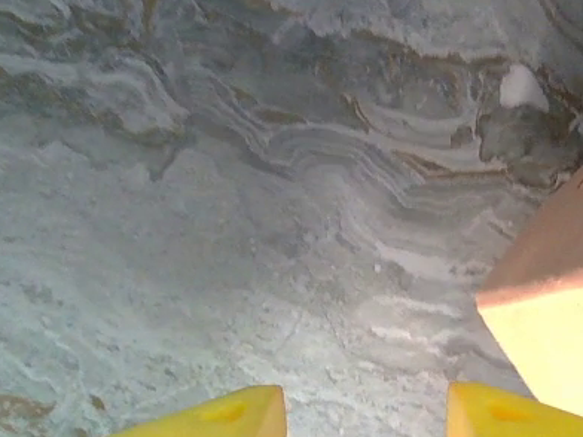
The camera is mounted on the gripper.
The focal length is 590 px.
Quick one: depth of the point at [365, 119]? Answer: 19.2 cm
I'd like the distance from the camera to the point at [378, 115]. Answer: 19.3 cm
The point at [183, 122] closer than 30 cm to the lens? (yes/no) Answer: yes
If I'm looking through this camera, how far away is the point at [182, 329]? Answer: 17.0 cm
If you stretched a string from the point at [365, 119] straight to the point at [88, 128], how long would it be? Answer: 8.5 cm
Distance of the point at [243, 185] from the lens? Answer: 17.9 cm
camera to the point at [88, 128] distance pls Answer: 17.1 cm
